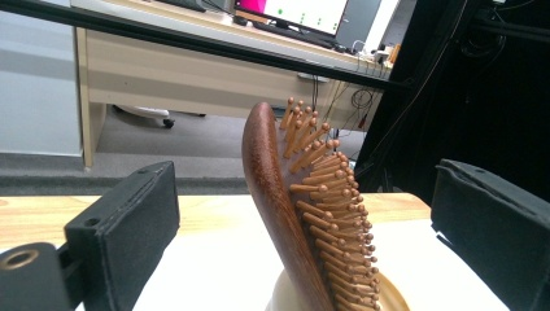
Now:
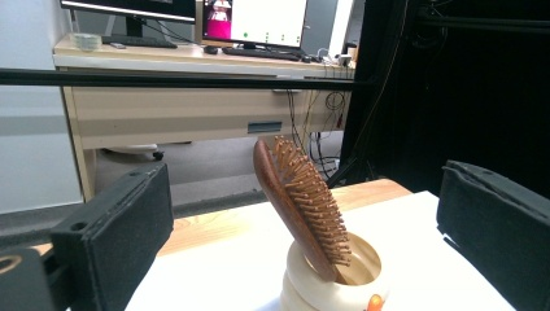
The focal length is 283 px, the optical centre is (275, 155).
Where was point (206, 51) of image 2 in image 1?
[236, 20]
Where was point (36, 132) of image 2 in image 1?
[43, 74]
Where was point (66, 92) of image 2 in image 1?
[80, 37]
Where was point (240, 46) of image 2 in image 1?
[272, 22]
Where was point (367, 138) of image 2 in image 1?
[390, 144]
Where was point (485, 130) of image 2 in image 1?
[526, 159]
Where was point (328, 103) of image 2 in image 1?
[354, 100]
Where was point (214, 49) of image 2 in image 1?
[244, 21]
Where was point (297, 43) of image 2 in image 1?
[333, 31]
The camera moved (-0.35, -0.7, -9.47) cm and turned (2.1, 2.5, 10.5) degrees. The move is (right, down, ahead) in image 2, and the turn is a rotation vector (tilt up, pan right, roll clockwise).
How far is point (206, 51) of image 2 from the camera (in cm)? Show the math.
In image 1: (236, 20)
Lens distortion: small
Corrected for the turn = (236, 20) rotated by (-2.1, -2.5, -10.5) degrees = (201, 42)
Disparity in y = 42 - 51 = -9 px, too small to triangulate
Estimated depth ~ 141.5 cm
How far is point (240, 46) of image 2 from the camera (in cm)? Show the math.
In image 1: (272, 22)
Lens distortion: small
Corrected for the turn = (272, 22) rotated by (-2.1, -2.5, -10.5) degrees = (237, 38)
Disparity in y = 38 - 46 = -8 px, too small to triangulate
Estimated depth ~ 167.2 cm
